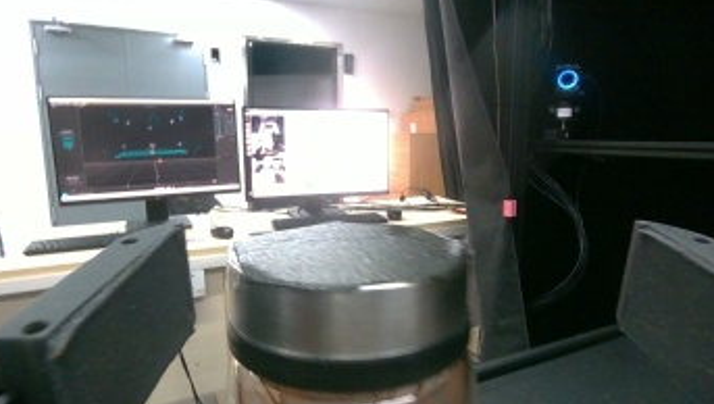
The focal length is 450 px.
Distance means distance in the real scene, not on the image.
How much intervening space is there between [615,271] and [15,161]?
12.438ft

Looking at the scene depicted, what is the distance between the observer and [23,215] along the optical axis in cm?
331.4

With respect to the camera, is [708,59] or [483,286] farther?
[483,286]

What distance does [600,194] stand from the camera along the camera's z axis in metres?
1.33

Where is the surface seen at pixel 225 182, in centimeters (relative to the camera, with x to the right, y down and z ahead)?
(-49.9, -7.5, 173.0)

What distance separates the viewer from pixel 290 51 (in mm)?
3986

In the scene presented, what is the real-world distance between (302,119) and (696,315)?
1737 mm

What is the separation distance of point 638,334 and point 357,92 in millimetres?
4333

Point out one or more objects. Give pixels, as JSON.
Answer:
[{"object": "jar", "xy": [350, 313]}]

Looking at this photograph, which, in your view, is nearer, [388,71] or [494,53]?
[494,53]

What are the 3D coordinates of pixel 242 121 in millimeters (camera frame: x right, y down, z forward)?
(-419, -294, 1668)

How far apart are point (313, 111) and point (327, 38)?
2575 millimetres

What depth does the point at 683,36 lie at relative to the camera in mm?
1052

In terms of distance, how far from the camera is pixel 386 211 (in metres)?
1.94

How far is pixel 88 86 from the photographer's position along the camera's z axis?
3.40 meters

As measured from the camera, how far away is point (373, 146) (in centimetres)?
191.0

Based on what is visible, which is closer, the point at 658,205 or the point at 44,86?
the point at 658,205

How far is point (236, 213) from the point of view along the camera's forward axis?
1.84m
